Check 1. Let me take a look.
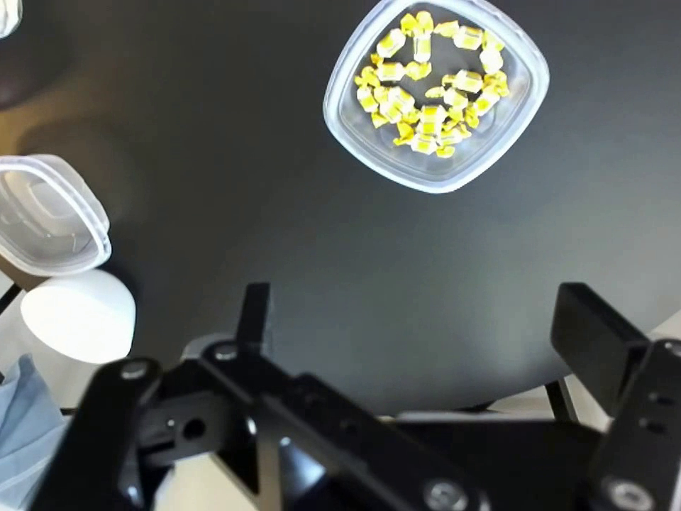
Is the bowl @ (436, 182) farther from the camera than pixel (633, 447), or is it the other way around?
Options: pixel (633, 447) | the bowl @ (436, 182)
the bowl @ (436, 182)
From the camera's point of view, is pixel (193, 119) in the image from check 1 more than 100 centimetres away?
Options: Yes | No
No
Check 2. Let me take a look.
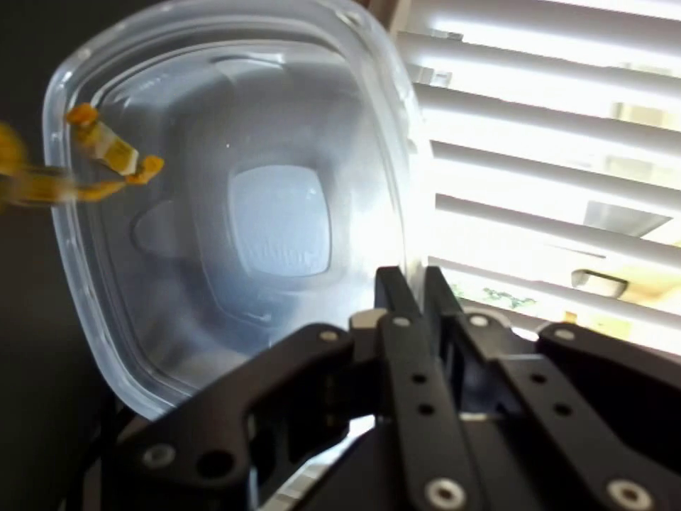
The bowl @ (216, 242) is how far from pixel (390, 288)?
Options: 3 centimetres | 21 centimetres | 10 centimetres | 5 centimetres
10 centimetres
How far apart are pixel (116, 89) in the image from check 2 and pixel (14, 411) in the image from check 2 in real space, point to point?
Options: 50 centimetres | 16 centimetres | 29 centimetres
29 centimetres
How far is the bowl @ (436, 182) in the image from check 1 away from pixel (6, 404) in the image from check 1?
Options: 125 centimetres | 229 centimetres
125 centimetres
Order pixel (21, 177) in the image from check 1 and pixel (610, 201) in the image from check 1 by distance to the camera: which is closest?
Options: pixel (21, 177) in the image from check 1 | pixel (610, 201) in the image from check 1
pixel (610, 201) in the image from check 1
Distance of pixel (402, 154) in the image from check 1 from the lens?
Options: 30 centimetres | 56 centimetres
56 centimetres
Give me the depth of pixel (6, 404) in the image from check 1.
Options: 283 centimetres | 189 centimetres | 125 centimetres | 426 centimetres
125 centimetres
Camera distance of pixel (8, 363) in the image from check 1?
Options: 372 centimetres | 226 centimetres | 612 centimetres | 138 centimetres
138 centimetres
